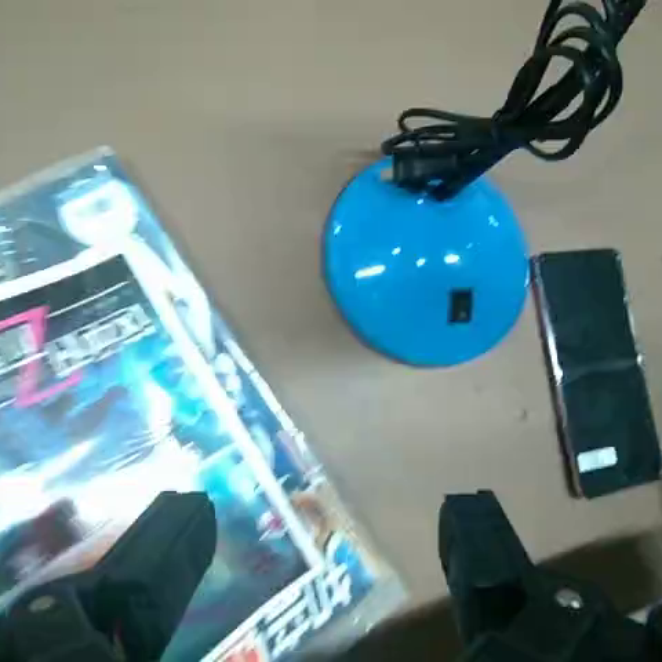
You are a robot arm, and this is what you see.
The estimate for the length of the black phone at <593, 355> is 17 centimeters.
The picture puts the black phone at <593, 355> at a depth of 37 centimeters.
